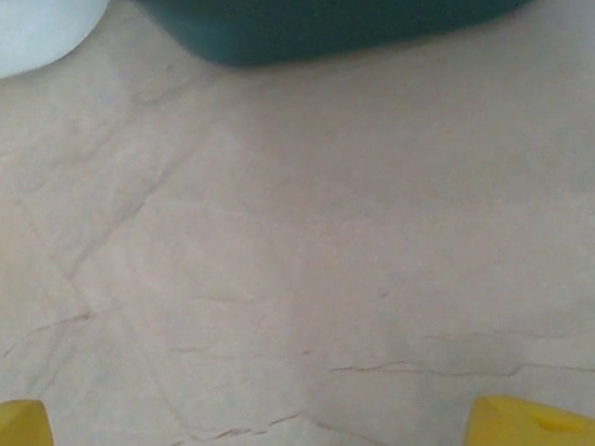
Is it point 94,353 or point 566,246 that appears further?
point 94,353

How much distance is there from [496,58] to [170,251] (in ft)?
0.397

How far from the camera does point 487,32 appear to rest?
0.180m

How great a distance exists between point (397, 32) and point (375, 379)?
10.3 cm

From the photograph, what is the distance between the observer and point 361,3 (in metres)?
0.152

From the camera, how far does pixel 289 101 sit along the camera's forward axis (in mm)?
193

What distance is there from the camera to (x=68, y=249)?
202 millimetres

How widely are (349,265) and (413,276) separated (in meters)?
0.019

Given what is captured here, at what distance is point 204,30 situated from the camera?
0.163 metres

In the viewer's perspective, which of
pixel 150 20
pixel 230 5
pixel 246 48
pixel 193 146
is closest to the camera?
pixel 230 5

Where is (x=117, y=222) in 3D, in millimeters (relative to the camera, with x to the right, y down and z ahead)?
(-65, 0, 199)

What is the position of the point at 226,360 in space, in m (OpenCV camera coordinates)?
(-0.022, 0.043, 0.176)

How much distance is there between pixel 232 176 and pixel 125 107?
0.183 ft

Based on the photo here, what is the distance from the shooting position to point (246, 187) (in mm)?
189

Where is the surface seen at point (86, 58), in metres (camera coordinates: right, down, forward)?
(-0.086, -0.067, 0.223)

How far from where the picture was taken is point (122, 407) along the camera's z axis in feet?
0.593

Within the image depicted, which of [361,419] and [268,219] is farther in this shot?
[268,219]

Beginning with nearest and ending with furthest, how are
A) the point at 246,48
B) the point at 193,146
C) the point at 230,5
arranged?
the point at 230,5, the point at 246,48, the point at 193,146

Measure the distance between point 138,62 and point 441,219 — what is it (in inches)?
5.08

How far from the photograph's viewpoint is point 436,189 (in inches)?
6.78

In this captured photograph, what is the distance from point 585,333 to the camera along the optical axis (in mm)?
153

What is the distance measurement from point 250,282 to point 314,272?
21 millimetres

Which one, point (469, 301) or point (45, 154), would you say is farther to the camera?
point (45, 154)
